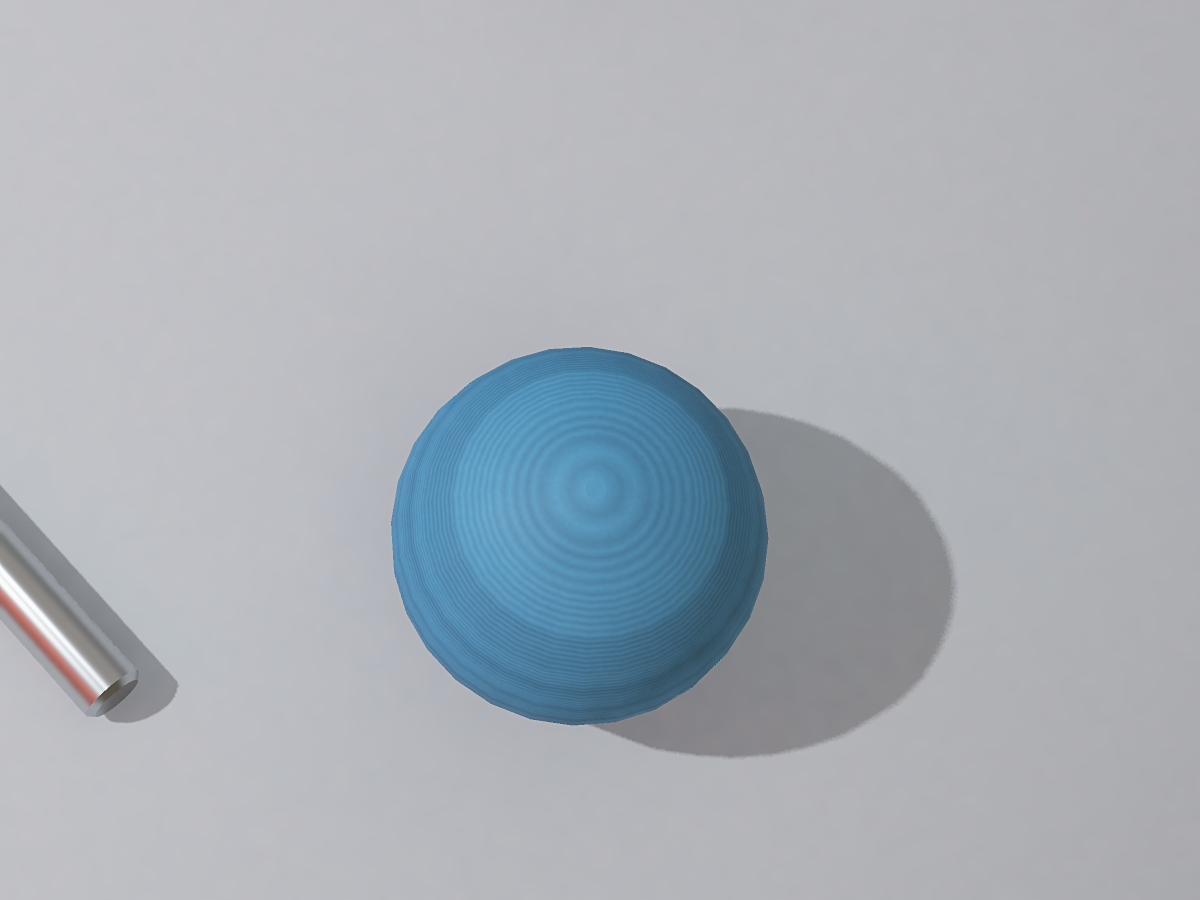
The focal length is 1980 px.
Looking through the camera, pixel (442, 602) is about 11.0in away.
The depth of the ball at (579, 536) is 10.7in.
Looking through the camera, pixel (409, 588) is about 11.3in away.
